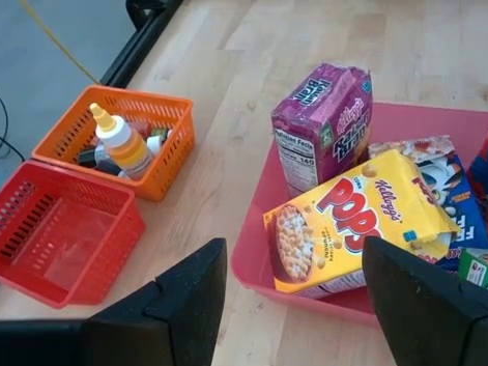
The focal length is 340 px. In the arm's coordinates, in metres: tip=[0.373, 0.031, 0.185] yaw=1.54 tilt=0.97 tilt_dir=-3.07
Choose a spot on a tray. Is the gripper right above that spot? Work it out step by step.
Tray: pixel (259, 258)
Where the gripper would land: (310, 352)
Offset right in the image ≈ -0.036 m
Offset up in the image ≈ 0.067 m
Image right, in the arm's axes = (cos(yaw), sin(yaw)) = (cos(1.54), sin(1.54)) = (0.031, 1.000)
Image up, in the arm's axes = (-sin(yaw), cos(yaw)) = (-1.000, 0.031)
Move = offset right · image right + offset up · image up = -0.036 · (0.031, 1.000) + 0.067 · (-1.000, 0.031) = (-0.068, -0.034) m
Goal = tip + move = (0.373, 0.031) + (-0.068, -0.034) = (0.305, -0.003) m
Length of the move = √((-0.068)² + (-0.034)²) = 0.076 m
Lined up (within 0.02 m)? 0.076 ≥ 0.02, so no
